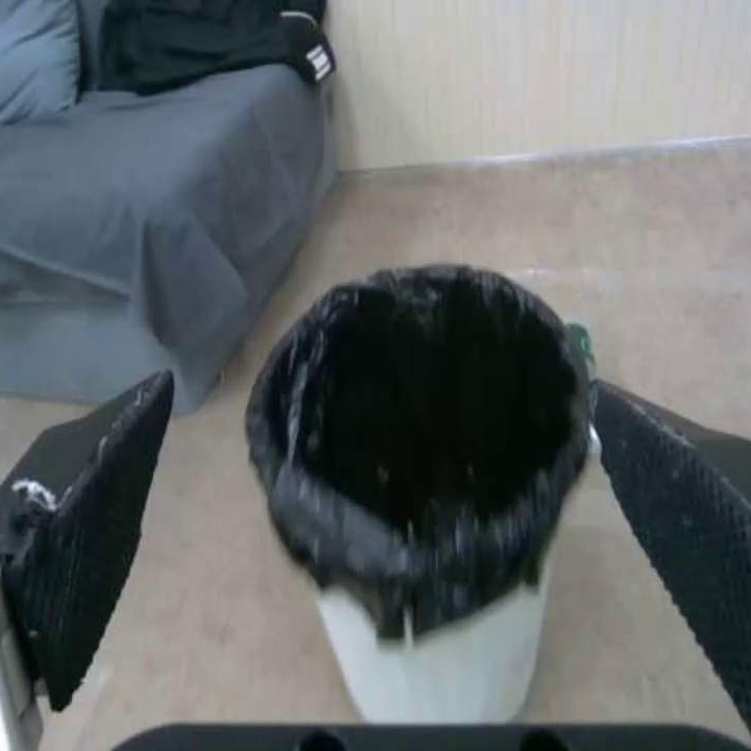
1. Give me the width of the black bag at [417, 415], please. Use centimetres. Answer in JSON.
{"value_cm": 22.2}
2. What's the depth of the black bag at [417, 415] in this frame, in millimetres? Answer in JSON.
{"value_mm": 504}
